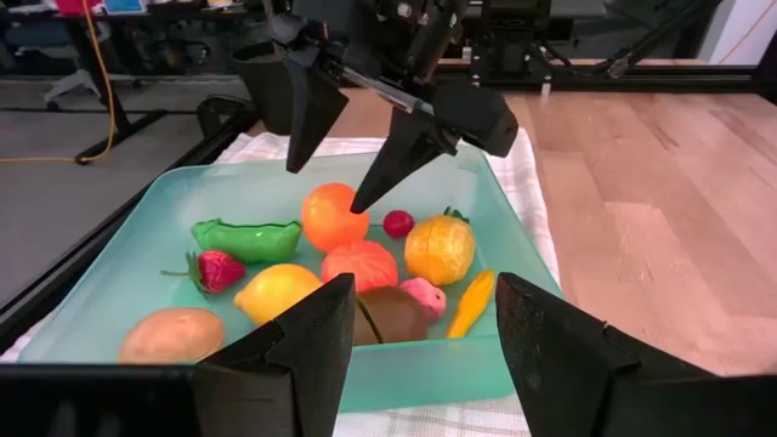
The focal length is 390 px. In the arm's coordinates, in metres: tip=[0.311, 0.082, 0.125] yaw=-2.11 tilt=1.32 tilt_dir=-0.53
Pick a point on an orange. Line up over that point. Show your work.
Orange: at (335, 226)
Where the gripper would land: below the picture
Error right in the picture ≈ -0.057 m
Error up in the picture ≈ 0.160 m
Picture right, in the arm's axes = (cos(yaw), sin(yaw)) = (cos(-2.11), sin(-2.11)) = (-0.513, -0.858)
Picture up, in the arm's axes = (-sin(yaw), cos(yaw)) = (0.858, -0.513)
Move = error right × picture right + error up × picture up = -0.057 × (-0.513, -0.858) + 0.160 × (0.858, -0.513) = (0.167, -0.033) m
New position = tip + move = (0.311, 0.082) + (0.167, -0.033) = (0.478, 0.049) m
Length of the move = √(0.167² + (-0.033)²) = 0.170 m
Lined up before the move (within 0.02 m)? 0.170 ≥ 0.02, so no
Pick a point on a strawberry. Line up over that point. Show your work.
Strawberry: at (214, 272)
Where the gripper would land: below the picture
Error right in the picture ≈ -0.142 m
Error up in the picture ≈ 0.128 m
Picture right, in the arm's axes = (cos(yaw), sin(yaw)) = (cos(-2.11), sin(-2.11)) = (-0.513, -0.858)
Picture up, in the arm's axes = (-sin(yaw), cos(yaw)) = (0.858, -0.513)
Move = error right × picture right + error up × picture up = -0.142 × (-0.513, -0.858) + 0.128 × (0.858, -0.513) = (0.183, 0.056) m
New position = tip + move = (0.311, 0.082) + (0.183, 0.056) = (0.494, 0.138) m
Length of the move = √(0.183² + 0.056²) = 0.191 m
Lined up before the move (within 0.02 m)? 0.191 ≥ 0.02, so no
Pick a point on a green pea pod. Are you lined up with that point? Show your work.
Green pea pod: at (262, 243)
Where the gripper would land: below the picture
Error right in the picture ≈ -0.115 m
Error up in the picture ≈ 0.157 m
Picture right, in the arm's axes = (cos(yaw), sin(yaw)) = (cos(-2.11), sin(-2.11)) = (-0.513, -0.858)
Picture up, in the arm's axes = (-sin(yaw), cos(yaw)) = (0.858, -0.513)
Move = error right × picture right + error up × picture up = -0.115 × (-0.513, -0.858) + 0.157 × (0.858, -0.513) = (0.194, 0.018) m
New position = tip + move = (0.311, 0.082) + (0.194, 0.018) = (0.505, 0.100) m
Length of the move = √(0.194² + 0.018²) = 0.195 m
Lined up (within 0.02 m)? 0.195 ≥ 0.02, so no
